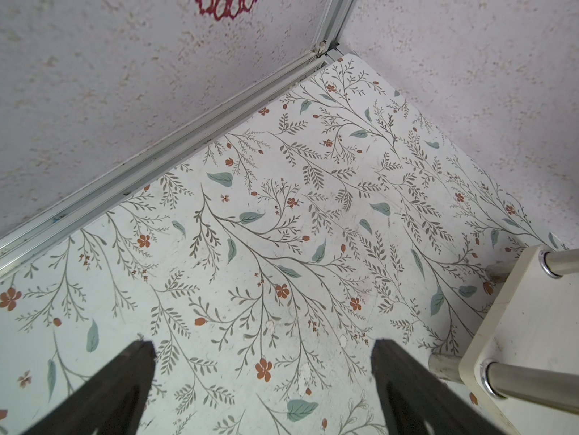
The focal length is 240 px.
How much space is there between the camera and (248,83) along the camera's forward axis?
0.414m

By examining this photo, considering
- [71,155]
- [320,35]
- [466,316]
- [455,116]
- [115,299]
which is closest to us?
[115,299]

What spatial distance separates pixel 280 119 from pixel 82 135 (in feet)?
0.806

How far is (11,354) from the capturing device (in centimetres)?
19.2

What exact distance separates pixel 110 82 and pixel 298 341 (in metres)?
0.321

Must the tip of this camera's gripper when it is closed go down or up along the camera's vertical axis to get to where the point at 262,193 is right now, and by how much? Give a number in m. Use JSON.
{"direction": "up", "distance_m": 0.079}

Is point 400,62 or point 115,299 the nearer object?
point 115,299

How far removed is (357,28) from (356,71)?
0.083 metres

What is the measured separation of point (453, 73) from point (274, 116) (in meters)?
0.294

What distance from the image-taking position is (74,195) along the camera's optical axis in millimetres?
287

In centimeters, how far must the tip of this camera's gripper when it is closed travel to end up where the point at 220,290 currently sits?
17.8

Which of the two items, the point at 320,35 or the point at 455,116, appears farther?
the point at 320,35

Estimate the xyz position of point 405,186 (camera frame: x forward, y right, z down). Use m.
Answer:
(0.376, 0.169, -0.043)

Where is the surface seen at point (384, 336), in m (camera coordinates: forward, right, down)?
(0.291, 0.107, 0.128)

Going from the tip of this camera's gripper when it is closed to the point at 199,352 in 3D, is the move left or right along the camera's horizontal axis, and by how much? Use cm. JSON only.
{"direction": "left", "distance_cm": 8.2}

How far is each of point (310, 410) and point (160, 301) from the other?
0.181 meters

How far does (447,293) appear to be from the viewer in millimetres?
333

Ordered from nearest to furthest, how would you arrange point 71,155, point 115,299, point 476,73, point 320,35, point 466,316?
point 115,299
point 71,155
point 466,316
point 476,73
point 320,35

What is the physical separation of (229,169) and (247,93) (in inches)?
7.02

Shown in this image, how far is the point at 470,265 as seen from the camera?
35.8 centimetres

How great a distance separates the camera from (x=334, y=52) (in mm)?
467

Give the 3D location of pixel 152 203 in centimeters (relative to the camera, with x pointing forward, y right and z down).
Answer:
(26.9, -16.0, -1.5)

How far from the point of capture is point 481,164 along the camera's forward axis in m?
0.455

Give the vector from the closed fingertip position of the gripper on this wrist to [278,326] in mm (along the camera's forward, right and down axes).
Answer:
(167, -5, 60)

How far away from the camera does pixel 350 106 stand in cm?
40.6

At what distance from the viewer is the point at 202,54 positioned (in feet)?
0.988

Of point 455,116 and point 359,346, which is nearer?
point 359,346
